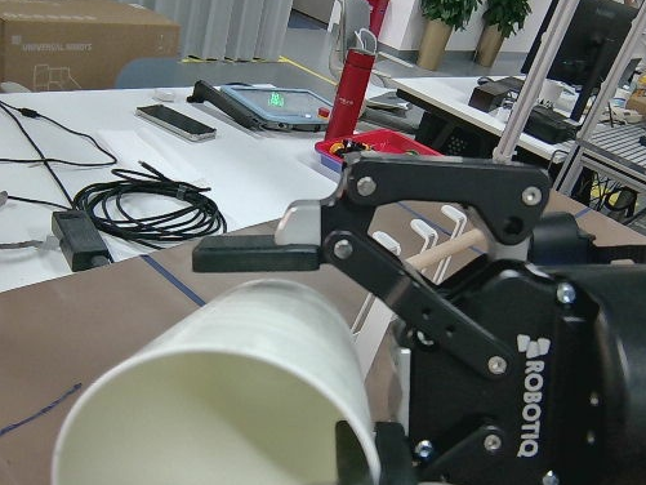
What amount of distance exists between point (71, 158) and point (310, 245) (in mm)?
965

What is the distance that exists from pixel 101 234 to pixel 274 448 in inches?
27.91

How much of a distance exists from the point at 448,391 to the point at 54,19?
2.920 metres

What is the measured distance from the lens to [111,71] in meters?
2.951

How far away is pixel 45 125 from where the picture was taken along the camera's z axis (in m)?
1.112

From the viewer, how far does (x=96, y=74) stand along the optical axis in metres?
2.898

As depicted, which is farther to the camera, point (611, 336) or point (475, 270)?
point (475, 270)

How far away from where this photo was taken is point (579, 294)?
0.587 feet

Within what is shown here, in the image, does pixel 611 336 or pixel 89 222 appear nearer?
pixel 611 336

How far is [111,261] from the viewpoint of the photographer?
2.606 ft

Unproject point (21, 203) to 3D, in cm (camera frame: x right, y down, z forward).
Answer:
(-43.7, -5.7, 87.2)

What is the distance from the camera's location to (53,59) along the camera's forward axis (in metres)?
2.701

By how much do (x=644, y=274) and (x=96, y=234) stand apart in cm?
73.8

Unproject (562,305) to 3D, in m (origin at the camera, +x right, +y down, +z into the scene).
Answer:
(0.072, 0.019, 0.180)

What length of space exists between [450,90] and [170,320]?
1.885m

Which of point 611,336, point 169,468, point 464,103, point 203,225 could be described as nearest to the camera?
point 611,336

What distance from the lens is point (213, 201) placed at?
100.6 cm

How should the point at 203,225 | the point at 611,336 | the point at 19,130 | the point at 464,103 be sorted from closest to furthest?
the point at 611,336 → the point at 203,225 → the point at 19,130 → the point at 464,103

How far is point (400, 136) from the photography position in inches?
58.34

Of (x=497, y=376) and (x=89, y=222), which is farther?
(x=89, y=222)

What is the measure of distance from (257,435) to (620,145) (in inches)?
77.11

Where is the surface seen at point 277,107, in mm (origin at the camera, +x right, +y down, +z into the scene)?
(-109, -326, 1450)

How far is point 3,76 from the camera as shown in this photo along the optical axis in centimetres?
258.2
